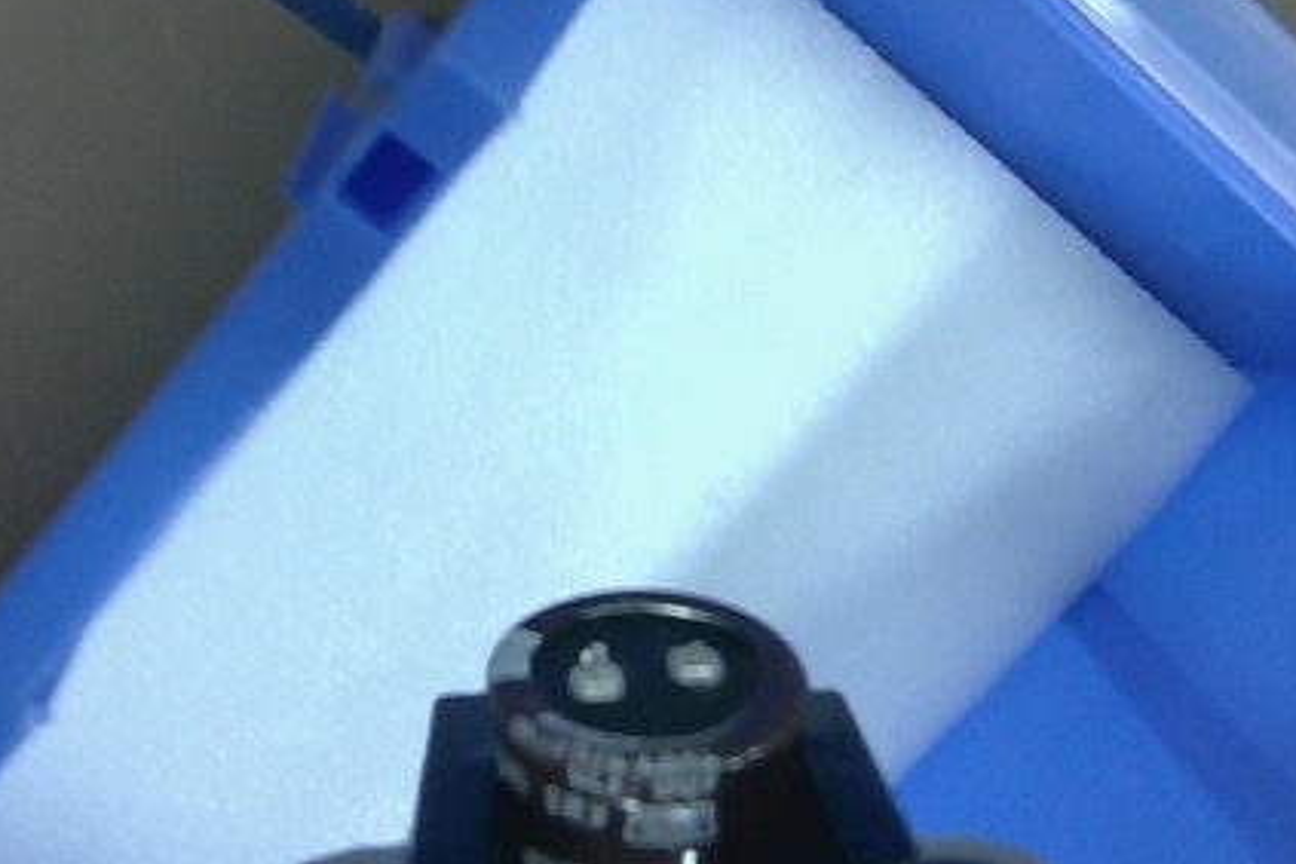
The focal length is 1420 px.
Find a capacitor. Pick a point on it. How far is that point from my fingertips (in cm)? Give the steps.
Where the fingertips would meet: pixel (638, 777), depth ≈ 16.0 cm
Capacitor: pixel (651, 706), depth ≈ 13.2 cm
Ahead = object depth − fingertip depth = 13.2 − 16.0 = -2.8 cm
Right of the fingertips ≈ -0.1 cm
Down from the fingertips ≈ -1.7 cm
Total distance = √(ahead² + right² + down²) = √((-2.8)² + (-0.1)² + (-1.7)²) = 3.3 cm
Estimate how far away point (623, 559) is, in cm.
32.3
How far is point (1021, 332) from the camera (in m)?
0.316
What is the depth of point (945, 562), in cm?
32.9
